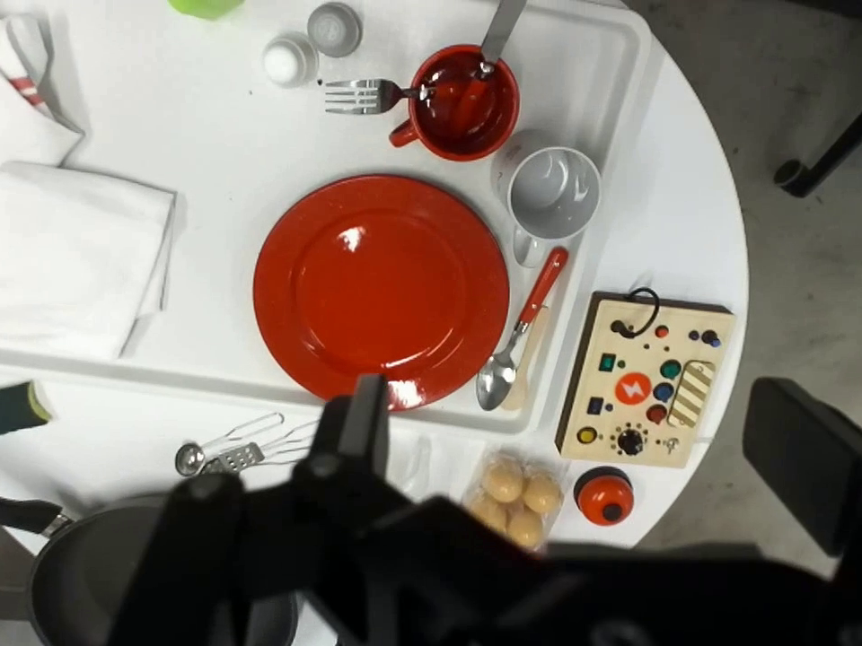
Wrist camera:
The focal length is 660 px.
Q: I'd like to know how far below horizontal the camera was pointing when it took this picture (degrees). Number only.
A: 66
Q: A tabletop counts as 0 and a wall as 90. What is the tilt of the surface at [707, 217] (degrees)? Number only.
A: 0
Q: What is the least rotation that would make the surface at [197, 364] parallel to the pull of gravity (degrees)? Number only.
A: 88
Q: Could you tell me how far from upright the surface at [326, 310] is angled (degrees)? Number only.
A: 89
